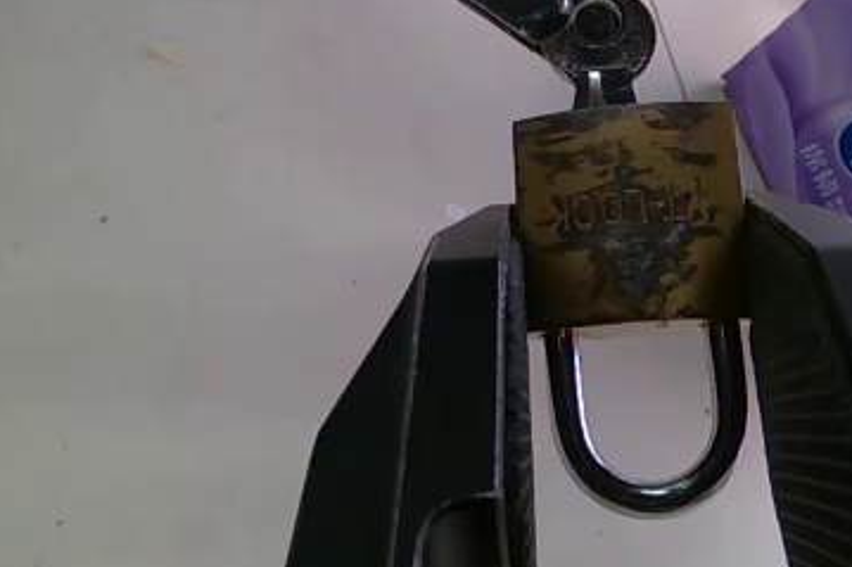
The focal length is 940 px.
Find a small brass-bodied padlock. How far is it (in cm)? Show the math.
Pixel: (630, 193)
Edges: (517, 221), (740, 208)
Span in the image = √((740 − 517)² + (221 − 208)²) = 223 px
Physical span ≈ 2.3 cm
Distance = focal length × physical span ÷ span in the image = 940 × 2.3 ÷ 223 = 9.7 cm
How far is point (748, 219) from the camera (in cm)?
9.8
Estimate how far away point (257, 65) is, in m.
0.225
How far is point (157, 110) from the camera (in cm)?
20.5
